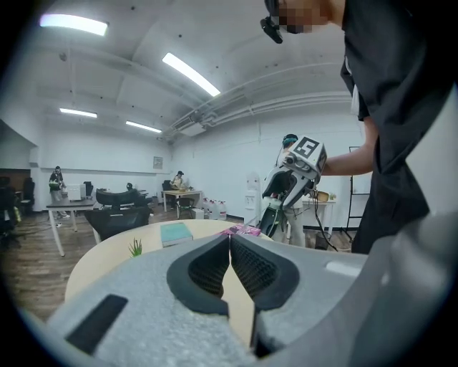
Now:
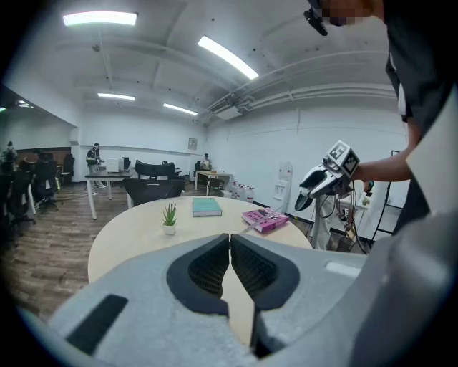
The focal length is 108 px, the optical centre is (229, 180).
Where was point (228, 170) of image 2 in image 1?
[197, 188]
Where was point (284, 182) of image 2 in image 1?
[253, 192]
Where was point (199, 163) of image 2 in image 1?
[168, 182]
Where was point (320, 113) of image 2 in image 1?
[279, 124]
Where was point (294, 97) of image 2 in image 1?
[254, 112]
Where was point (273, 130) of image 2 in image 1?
[237, 143]
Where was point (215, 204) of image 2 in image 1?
[184, 230]
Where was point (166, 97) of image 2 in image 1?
[129, 115]
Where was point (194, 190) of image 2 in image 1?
[163, 212]
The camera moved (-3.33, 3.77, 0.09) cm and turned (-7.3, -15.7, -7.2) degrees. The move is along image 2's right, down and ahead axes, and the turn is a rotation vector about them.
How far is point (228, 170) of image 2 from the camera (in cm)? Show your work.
Match in image 1: (197, 188)
Lens distortion: small
Corrected for the turn = (197, 188) rotated by (7.3, 15.7, 7.2) degrees = (228, 172)
Parallax in y = 172 - 170 = 2 px, too small to triangulate
Depth by eye ≈ 408.0 cm
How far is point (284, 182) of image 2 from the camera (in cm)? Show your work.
Match in image 1: (253, 192)
Lens distortion: small
Corrected for the turn = (253, 192) rotated by (7.3, 15.7, 7.2) degrees = (286, 184)
Parallax in x = 286 - 284 = 2 px, too small to triangulate
Depth by eye ≈ 233.0 cm
